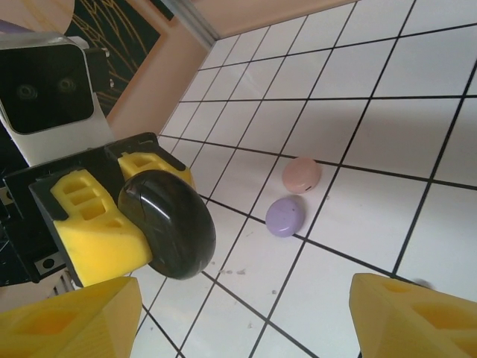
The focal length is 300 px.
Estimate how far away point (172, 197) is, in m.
0.109
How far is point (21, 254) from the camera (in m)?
0.157
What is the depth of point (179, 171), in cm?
15.7
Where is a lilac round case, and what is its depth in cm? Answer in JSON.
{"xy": [285, 214], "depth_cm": 35.1}
